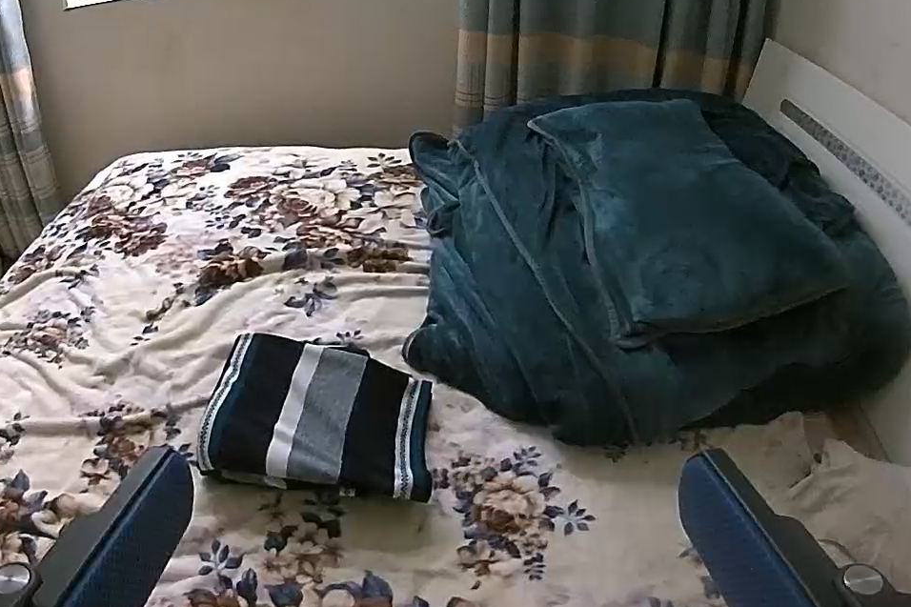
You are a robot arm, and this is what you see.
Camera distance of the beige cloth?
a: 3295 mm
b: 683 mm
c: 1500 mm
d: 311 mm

b

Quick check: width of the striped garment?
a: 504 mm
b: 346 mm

b

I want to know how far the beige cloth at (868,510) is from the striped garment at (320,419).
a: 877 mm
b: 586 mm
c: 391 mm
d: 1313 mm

a

